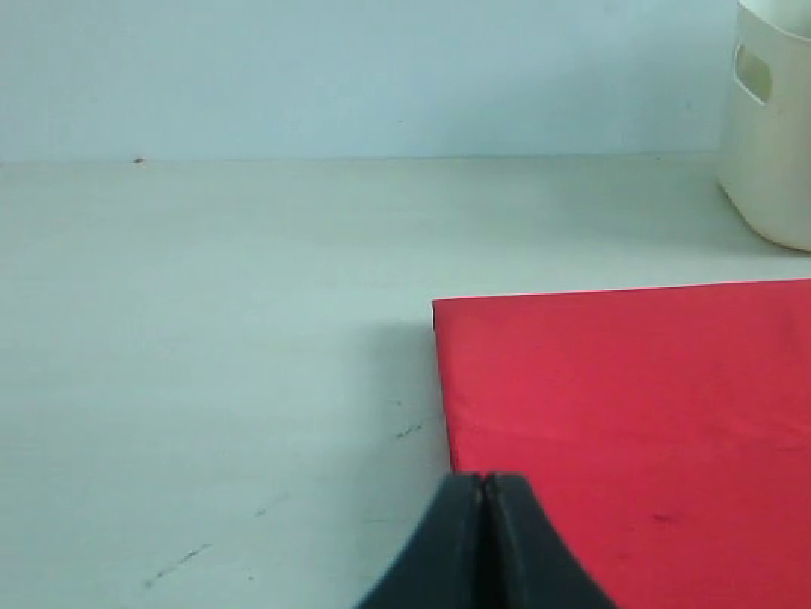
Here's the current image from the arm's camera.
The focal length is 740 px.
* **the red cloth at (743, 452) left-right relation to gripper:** Right.
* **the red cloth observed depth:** 0.344 metres.
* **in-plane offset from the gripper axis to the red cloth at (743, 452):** Right 0.119 metres and down 0.102 metres.
